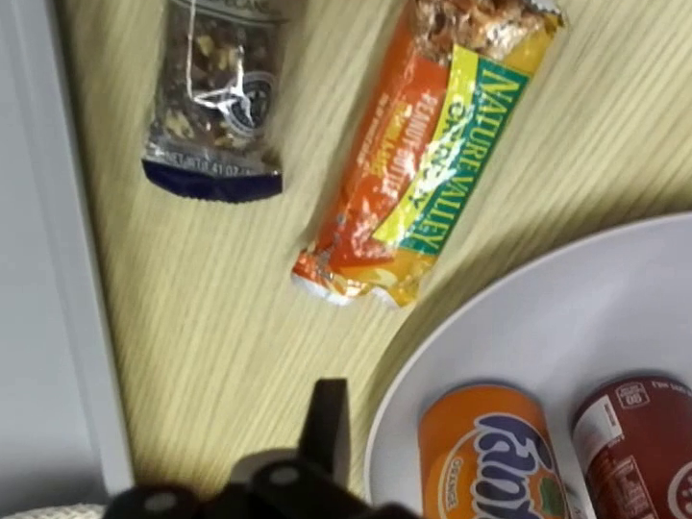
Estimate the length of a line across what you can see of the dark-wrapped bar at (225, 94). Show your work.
True size ≈ 3.6 cm
Opposite edges: (156, 93), (276, 95)
Apparent size = sqrt((276 - 156)^2 + (95 - 93)^2) = 120 px
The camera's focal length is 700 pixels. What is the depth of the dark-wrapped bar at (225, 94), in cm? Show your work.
Distance from the camera = focal length * true size / apparent size = 700 * 3.6 / 120 = 21.0 cm
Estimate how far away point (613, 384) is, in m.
0.298
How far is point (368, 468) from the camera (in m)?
0.309
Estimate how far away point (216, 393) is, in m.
0.302
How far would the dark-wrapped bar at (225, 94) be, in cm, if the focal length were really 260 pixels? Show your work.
Distance from the camera = focal length * true size / apparent size = 260 * 3.6 / 120 = 7.8 cm
